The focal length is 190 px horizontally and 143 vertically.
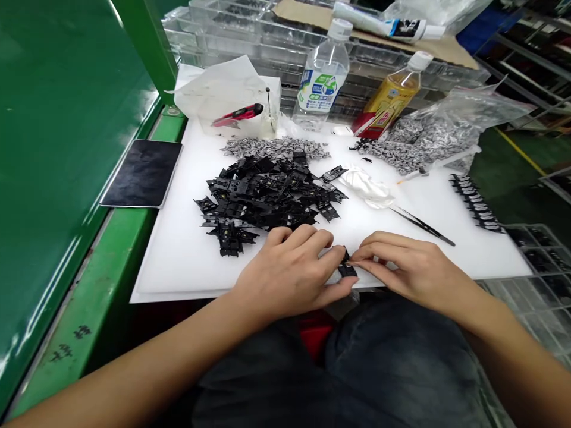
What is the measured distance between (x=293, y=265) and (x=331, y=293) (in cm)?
7.0

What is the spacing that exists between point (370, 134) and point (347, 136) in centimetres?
5.4

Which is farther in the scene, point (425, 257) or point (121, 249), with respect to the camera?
point (121, 249)

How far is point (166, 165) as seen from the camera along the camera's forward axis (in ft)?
1.010

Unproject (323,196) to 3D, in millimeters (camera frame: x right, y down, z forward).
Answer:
(59, -35, 291)

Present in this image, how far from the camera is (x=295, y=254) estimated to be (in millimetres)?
197

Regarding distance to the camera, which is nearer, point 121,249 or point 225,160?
point 121,249

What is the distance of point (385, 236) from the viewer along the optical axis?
21.6 cm

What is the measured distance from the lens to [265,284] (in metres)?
0.194

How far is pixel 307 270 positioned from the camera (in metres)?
0.185

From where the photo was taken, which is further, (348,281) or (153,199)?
(153,199)

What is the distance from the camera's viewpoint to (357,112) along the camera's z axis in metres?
0.431

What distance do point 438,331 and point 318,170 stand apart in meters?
0.392

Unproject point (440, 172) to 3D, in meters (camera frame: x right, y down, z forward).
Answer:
(0.331, -0.116, 0.389)

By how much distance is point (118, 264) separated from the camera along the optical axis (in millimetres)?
235

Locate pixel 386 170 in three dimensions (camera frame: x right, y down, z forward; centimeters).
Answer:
(20.3, -11.5, 37.0)

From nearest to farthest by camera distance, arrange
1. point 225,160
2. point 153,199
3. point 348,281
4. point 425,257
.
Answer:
1. point 425,257
2. point 348,281
3. point 153,199
4. point 225,160

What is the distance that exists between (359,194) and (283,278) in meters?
0.227

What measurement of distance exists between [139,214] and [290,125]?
330 millimetres

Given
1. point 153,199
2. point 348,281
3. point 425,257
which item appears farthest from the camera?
point 153,199

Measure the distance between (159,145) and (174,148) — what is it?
23mm

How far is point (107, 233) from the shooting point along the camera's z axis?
0.251m

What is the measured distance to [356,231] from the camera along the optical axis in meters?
0.295
